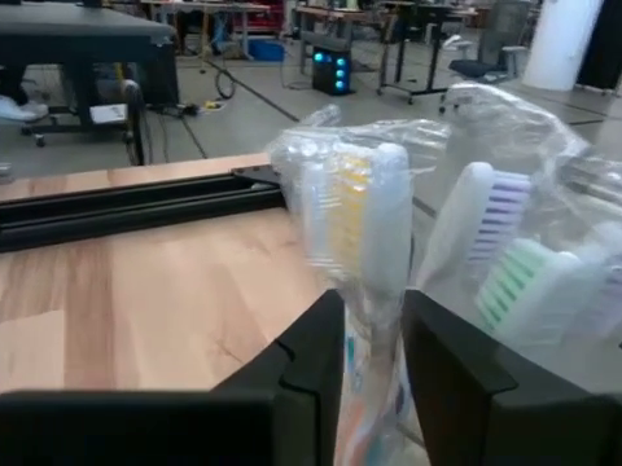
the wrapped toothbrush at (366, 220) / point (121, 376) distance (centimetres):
25.3
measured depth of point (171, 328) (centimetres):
32.3
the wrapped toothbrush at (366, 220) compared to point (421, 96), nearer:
wrapped toothbrush at (366, 220)
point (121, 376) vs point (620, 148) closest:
point (121, 376)
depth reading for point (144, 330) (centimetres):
32.0
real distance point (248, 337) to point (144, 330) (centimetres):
7.7
